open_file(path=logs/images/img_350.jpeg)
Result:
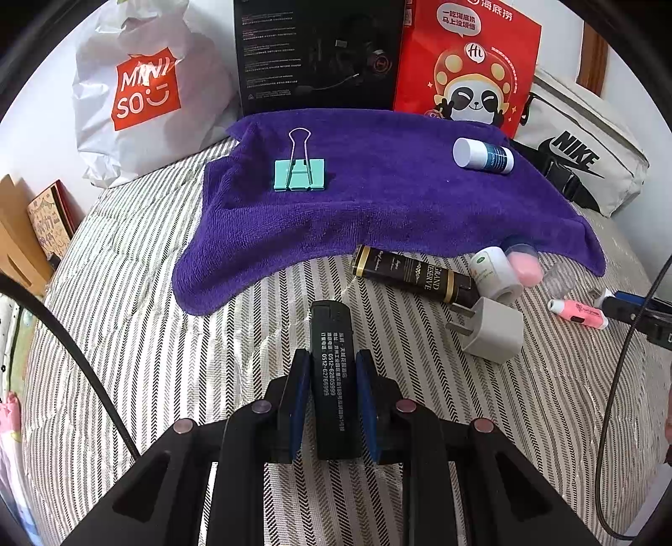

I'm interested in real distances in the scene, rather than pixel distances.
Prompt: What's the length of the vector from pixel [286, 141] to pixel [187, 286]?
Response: 20.3 cm

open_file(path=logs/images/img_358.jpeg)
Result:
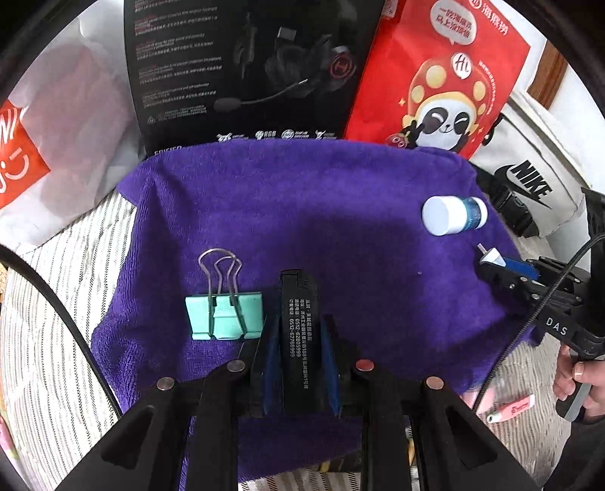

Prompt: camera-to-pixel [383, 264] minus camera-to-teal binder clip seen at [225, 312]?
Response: 4.8 cm

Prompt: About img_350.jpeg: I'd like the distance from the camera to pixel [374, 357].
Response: 12.8 cm

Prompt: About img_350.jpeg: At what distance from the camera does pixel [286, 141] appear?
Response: 24.8 cm

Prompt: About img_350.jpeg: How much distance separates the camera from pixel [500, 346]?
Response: 10.9 cm

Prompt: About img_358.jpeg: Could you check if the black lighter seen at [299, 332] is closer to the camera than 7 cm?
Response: no

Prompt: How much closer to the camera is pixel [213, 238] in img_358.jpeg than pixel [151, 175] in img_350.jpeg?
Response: 9.0 cm

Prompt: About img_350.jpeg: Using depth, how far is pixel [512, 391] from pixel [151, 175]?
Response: 40.9 cm

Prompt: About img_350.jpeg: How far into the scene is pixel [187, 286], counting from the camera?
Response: 13.2 cm

